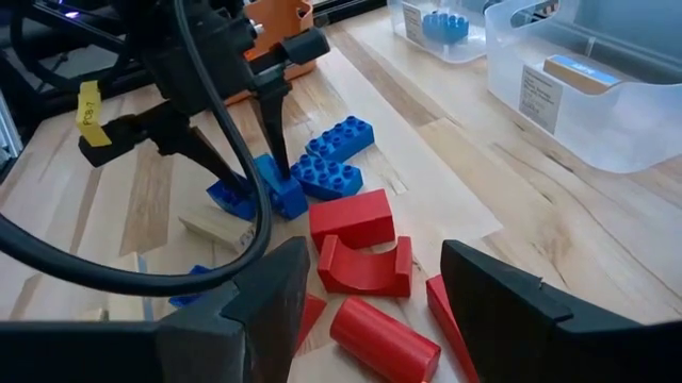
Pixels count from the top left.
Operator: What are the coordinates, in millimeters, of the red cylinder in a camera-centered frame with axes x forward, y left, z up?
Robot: (184, -27, -83)
